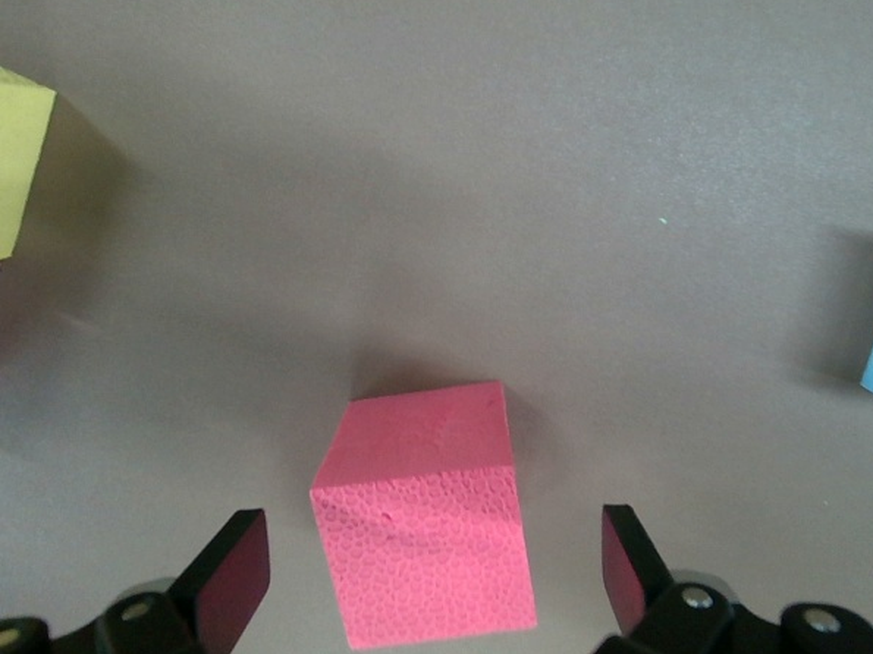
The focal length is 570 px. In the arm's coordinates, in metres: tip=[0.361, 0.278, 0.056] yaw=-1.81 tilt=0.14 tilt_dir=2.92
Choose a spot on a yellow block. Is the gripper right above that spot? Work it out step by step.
Yellow block: pixel (27, 101)
Spot straight below the gripper: (435, 516)
Error right in the picture ≈ -0.128 m
Error up in the picture ≈ 0.120 m
Picture right, in the arm's axes = (cos(yaw), sin(yaw)) = (cos(-1.81), sin(-1.81)) = (-0.237, -0.972)
Picture up, in the arm's axes = (-sin(yaw), cos(yaw)) = (0.972, -0.237)
Move = error right * picture right + error up * picture up = -0.128 * (-0.237, -0.972) + 0.120 * (0.972, -0.237) = (0.147, 0.096) m
Target = tip + move = (0.361, 0.278) + (0.147, 0.096) = (0.508, 0.374) m
Length of the move = sqrt(0.147^2 + 0.096^2) = 0.176 m
Lined up (within 0.02 m)? 0.176 >= 0.02, so no
